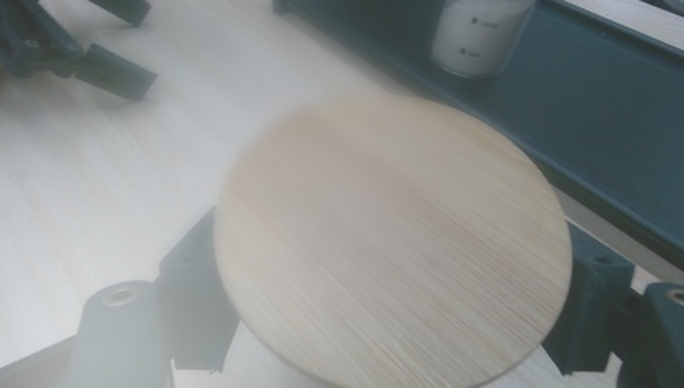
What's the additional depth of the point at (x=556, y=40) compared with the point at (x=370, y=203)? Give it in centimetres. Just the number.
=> 21.2
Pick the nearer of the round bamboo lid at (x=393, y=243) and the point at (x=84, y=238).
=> round bamboo lid at (x=393, y=243)
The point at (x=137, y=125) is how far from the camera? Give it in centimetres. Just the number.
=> 19.5
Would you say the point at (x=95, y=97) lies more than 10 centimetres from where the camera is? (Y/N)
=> Y
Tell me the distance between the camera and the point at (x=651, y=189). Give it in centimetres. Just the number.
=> 18.9
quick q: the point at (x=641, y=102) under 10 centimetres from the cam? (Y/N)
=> N
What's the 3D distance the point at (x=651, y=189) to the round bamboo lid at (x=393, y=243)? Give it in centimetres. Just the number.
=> 20.0
